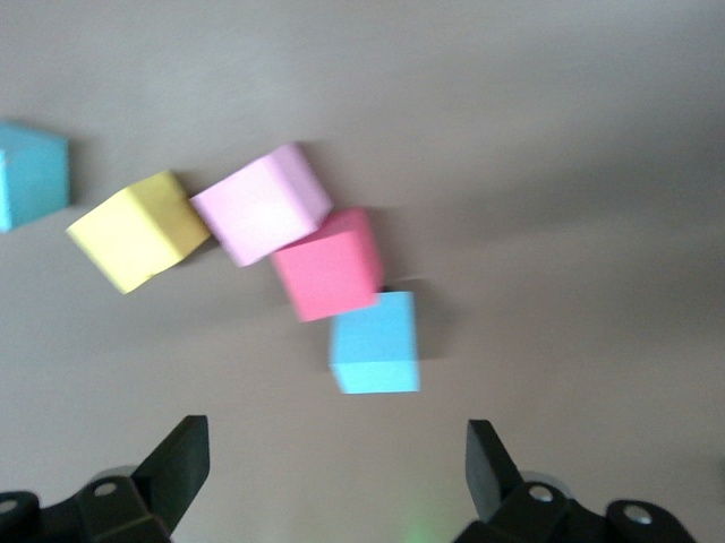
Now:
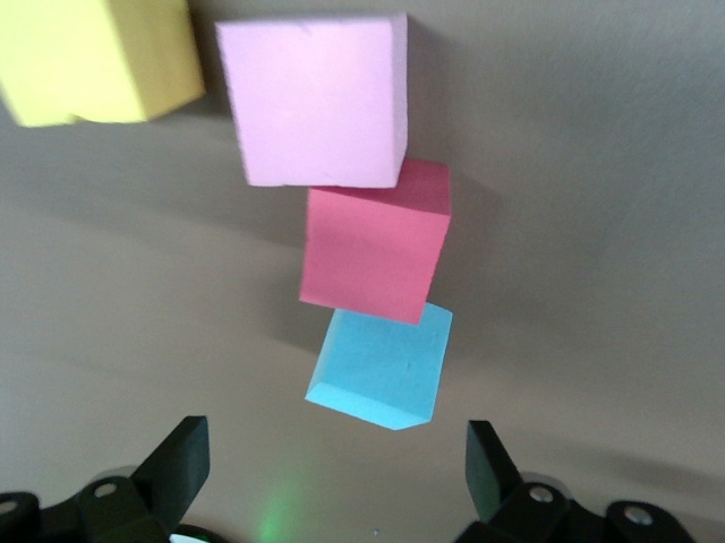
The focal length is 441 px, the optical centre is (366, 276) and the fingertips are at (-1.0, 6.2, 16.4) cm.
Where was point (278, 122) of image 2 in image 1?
[241, 227]
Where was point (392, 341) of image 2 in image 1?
[373, 323]
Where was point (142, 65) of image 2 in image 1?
[170, 233]
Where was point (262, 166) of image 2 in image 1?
[246, 254]
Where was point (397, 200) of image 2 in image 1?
[323, 236]
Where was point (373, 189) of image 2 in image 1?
[309, 237]
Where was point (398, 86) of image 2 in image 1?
[296, 179]
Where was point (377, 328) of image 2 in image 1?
[360, 319]
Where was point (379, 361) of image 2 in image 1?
[371, 338]
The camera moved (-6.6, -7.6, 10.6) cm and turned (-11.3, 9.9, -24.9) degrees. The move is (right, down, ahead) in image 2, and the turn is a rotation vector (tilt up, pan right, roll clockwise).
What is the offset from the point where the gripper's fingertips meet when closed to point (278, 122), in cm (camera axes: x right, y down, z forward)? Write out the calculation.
Same point in image 1: (241, 227)
Lens distortion: small
Without the rotation = (241, 227) rotated by (11.3, -9.9, 24.9) degrees = (203, 59)
Disparity in x = 203 − 278 = -75 px
Pixels from centre = 203 − 366 = -163 px
Depth = (focal length × move right − pixels from centre × move ahead) / disparity = (441 × (-6.6) − (-163) × 10.6) / (-75) = (-2910.6 − (-1727.8)) / (-75) = -1182.8 / (-75) = 15.8 cm
Right of the camera = (x − centre x) × depth / focal length = (278 − 366) × 15.8 / 441 = -3.2 cm
Down from the camera = (y − centre y) × depth / focal length = (122 − 276) × 15.8 / 441 = -5.5 cm
Offset = (right, down, depth) − fingertips = (-3.2, -5.5, 15.8) − (-1.0, 6.2, 16.4) = (-2.2, -11.7, -0.6) cm
If I closed now, would that point be between the fingertips? no
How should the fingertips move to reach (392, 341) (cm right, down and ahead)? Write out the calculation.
Same point in image 1: (373, 323)
Lens distortion: small
Without the rotation = (373, 323) rotated by (11.3, -9.9, 24.9) degrees = (296, 220)
Disparity in y = 220 − 341 = -121 px
Pixels from centre = 220 − 276 = -56 px
Depth = (focal length × move down − pixels from centre × move ahead) / disparity = (441 × (-7.6) − (-56) × 10.6) / (-121) = (-3351.6 − (-593.6)) / (-121) = -2758 / (-121) = 22.8 cm
Right of the camera = (x − centre x) × depth / focal length = (392 − 366) × 22.8 / 441 = 1.3 cm
Down from the camera = (y − centre y) × depth / focal length = (341 − 276) × 22.8 / 441 = 3.4 cm
Offset = (right, down, depth) − fingertips = (1.3, 3.4, 22.8) − (-1.0, 6.2, 16.4) = (2.3, -2.8, 6.4) cm
If I closed now, would that point be between the fingertips? no
